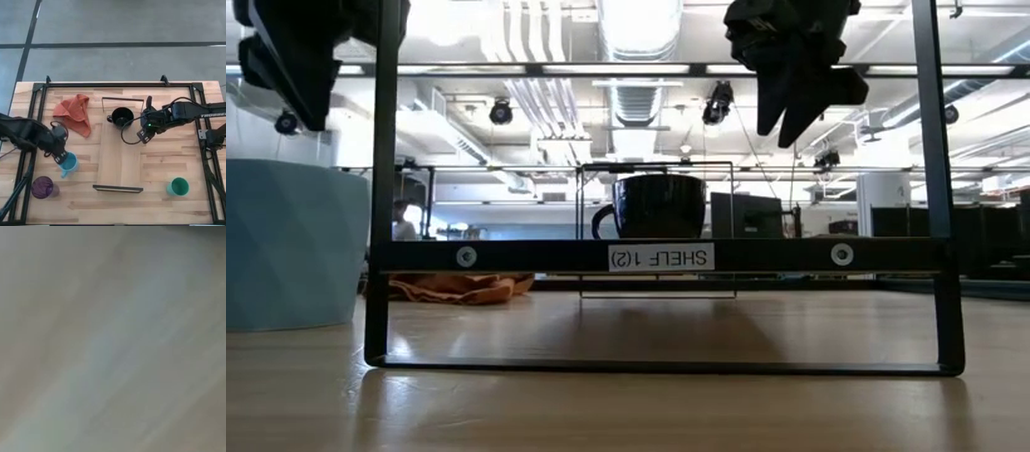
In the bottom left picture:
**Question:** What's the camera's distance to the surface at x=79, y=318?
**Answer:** 258 mm

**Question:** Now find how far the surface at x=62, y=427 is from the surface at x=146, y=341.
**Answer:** 60 mm

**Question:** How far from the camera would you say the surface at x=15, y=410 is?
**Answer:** 266 mm

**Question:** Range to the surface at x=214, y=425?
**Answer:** 225 mm

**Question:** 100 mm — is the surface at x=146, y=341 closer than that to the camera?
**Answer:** Nope

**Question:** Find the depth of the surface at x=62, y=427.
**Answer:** 255 mm

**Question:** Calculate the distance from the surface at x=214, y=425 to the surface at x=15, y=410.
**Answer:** 103 mm

